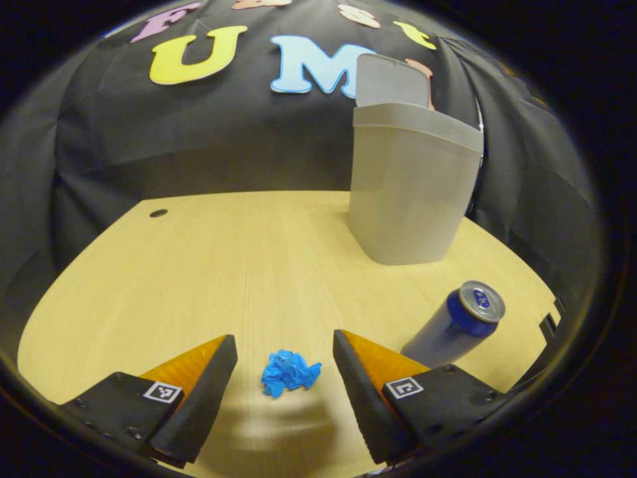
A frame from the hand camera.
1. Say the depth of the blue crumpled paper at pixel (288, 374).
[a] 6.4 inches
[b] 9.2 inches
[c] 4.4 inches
[a] 6.4 inches
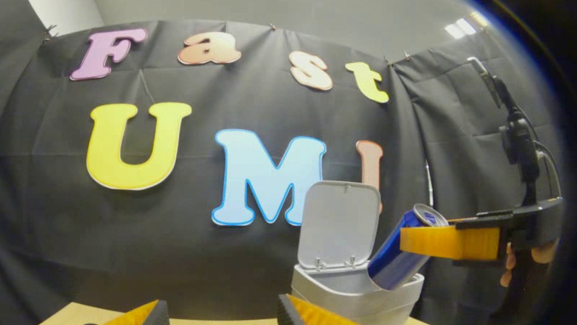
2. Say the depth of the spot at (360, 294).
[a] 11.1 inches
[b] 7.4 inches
[a] 11.1 inches
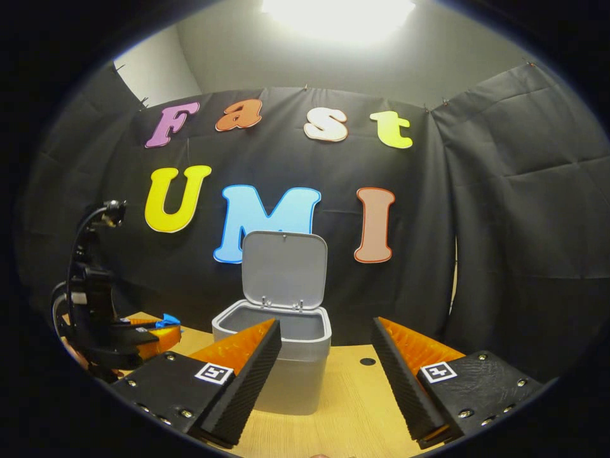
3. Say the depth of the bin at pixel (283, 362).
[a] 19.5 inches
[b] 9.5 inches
[b] 9.5 inches
